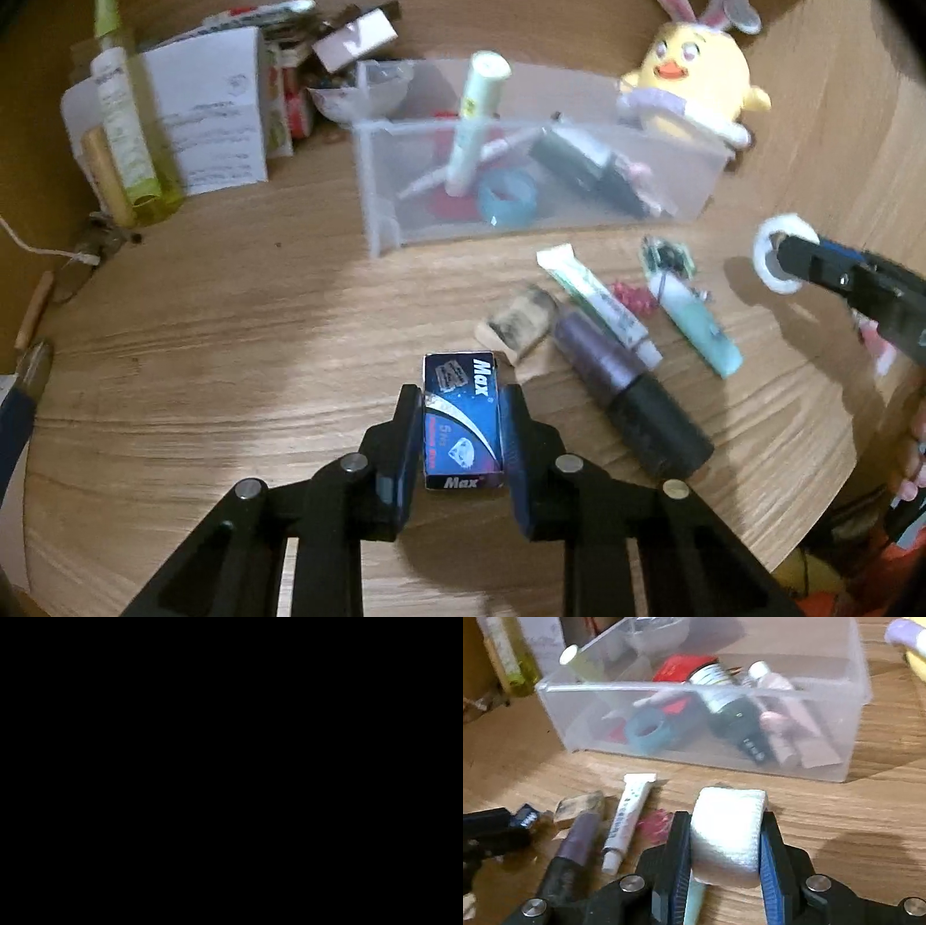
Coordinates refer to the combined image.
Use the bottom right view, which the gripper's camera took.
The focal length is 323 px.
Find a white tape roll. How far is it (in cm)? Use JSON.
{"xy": [727, 838], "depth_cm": 10.6}
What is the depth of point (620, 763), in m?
0.27
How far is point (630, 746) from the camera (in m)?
0.27
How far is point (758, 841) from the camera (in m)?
0.10
